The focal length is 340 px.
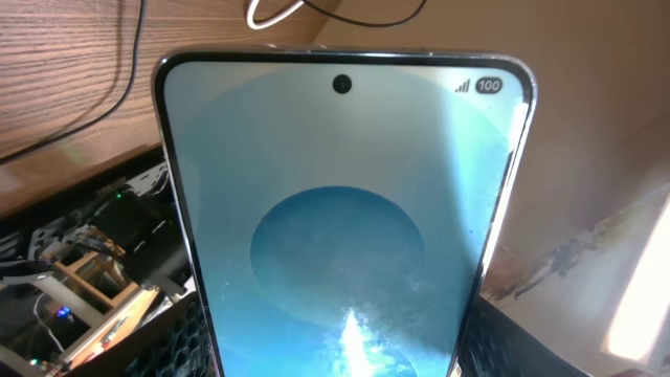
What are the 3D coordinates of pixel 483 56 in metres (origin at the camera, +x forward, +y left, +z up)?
(0.061, -0.027, 0.024)

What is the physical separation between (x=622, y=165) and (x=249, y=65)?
0.896 meters

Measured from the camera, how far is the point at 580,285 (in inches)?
89.37

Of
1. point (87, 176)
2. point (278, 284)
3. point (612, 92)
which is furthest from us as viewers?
point (612, 92)

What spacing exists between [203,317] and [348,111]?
0.064 metres

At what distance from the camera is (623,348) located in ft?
4.666

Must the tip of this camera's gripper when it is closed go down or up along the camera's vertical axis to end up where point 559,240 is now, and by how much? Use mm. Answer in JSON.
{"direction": "down", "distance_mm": 88}

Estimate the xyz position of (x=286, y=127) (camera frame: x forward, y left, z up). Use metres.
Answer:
(0.066, 0.010, 0.012)

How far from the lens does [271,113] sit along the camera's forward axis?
65mm

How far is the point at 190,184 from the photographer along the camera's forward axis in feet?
0.235

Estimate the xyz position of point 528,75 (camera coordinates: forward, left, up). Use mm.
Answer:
(61, -35, 21)

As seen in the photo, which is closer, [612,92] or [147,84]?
[147,84]

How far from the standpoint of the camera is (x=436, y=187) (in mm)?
71

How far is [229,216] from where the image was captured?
0.075 meters

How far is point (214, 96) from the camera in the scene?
64mm

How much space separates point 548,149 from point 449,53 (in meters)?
0.815

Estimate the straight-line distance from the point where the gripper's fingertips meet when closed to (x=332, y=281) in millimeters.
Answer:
17

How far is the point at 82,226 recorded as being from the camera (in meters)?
0.410

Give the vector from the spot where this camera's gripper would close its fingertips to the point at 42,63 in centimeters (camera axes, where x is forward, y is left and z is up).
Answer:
(14.8, 21.2, 12.5)

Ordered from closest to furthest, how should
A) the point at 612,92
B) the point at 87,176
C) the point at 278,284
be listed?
the point at 278,284
the point at 87,176
the point at 612,92

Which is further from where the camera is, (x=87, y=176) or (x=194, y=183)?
(x=87, y=176)

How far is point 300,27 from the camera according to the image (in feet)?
2.140

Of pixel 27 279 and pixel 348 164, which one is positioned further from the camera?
pixel 27 279

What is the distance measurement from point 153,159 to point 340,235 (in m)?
0.500

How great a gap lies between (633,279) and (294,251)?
2.069 m

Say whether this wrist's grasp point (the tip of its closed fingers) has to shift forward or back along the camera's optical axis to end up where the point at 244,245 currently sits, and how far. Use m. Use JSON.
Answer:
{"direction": "back", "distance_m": 0.017}

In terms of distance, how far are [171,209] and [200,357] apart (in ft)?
1.345
